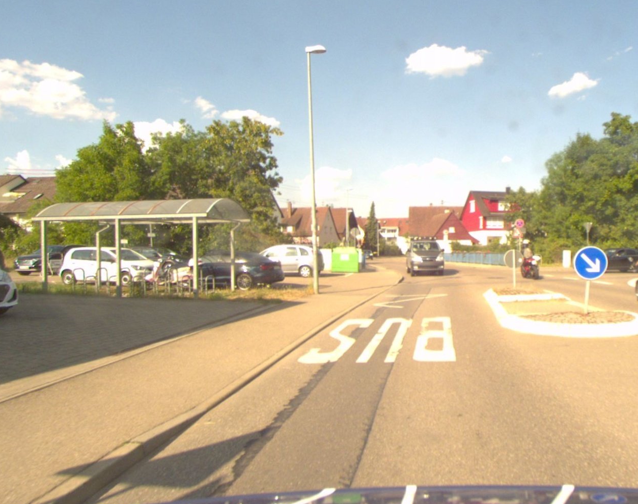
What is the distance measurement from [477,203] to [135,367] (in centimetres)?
6629

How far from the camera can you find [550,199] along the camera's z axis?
3781 centimetres

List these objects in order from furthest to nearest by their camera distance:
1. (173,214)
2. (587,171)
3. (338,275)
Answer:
(587,171)
(338,275)
(173,214)

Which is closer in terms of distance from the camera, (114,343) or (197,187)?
(114,343)

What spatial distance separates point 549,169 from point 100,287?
3350 cm

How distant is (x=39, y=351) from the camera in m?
7.96

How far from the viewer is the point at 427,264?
2499 cm

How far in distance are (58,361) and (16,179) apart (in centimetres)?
6851

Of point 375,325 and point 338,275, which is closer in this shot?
point 375,325

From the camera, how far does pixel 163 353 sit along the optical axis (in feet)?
26.2

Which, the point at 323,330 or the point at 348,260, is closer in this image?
the point at 323,330

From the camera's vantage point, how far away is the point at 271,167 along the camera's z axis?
39.1 metres

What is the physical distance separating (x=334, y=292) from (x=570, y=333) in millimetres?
10799

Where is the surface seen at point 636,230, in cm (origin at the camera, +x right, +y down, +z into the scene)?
(2520, -174, 3236)

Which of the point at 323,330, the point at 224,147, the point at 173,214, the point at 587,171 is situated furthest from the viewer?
the point at 224,147

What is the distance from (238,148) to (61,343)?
98.9 ft

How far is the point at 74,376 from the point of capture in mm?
6793

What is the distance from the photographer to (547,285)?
57.9 ft

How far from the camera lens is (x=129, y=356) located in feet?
25.7

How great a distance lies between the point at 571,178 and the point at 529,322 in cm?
3170

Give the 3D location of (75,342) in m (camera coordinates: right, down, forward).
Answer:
(-3.82, 1.48, 8.61)

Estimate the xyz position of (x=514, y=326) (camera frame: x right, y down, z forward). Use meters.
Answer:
(3.70, 1.39, 8.12)

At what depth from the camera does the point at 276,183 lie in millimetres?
39789
